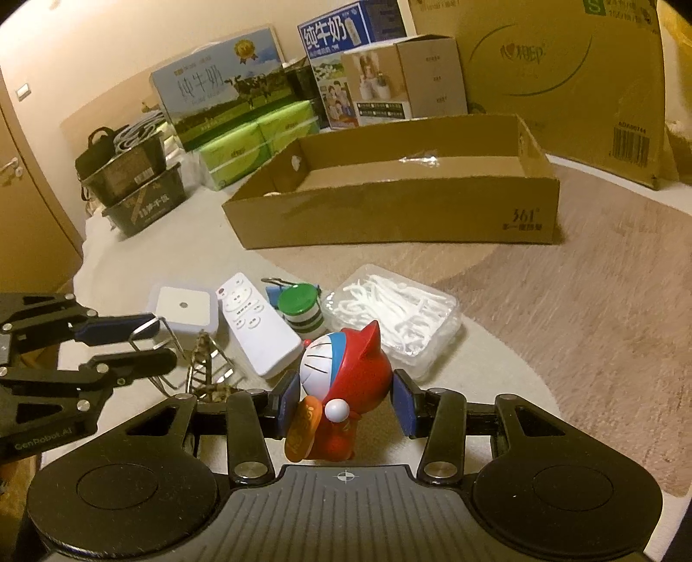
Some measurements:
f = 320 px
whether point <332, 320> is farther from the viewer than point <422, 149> No.
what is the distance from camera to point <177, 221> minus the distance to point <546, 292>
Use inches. 12.6 in.
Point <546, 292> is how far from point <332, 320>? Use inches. 6.6 in.
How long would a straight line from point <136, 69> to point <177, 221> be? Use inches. 55.7 in.
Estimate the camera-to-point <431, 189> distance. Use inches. 9.9 in.
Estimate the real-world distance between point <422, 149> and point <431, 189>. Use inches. 8.6 in.
